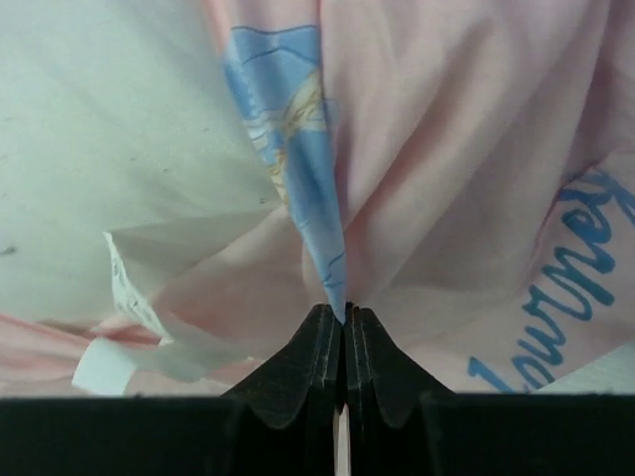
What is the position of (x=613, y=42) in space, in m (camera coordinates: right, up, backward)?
(0.098, 0.065, -0.153)

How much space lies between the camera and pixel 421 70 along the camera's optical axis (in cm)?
14.5

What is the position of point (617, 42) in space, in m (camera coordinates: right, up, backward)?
(0.099, 0.065, -0.153)

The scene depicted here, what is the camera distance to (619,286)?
175mm

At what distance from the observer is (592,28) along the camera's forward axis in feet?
0.480

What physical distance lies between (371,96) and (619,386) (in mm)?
158

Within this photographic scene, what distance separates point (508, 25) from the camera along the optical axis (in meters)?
0.142

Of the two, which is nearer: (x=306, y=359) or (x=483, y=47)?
(x=306, y=359)

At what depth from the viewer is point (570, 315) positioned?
18.3 centimetres

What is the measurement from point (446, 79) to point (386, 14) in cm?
2.7

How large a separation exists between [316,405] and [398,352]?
1.08 inches

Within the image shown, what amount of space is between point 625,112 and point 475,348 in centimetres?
10.6

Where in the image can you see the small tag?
[127,295]

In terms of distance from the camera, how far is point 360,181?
15.0cm

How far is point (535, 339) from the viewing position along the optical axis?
190mm

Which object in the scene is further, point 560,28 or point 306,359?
point 560,28

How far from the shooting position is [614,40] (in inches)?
6.01

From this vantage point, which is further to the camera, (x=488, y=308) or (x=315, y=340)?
(x=488, y=308)
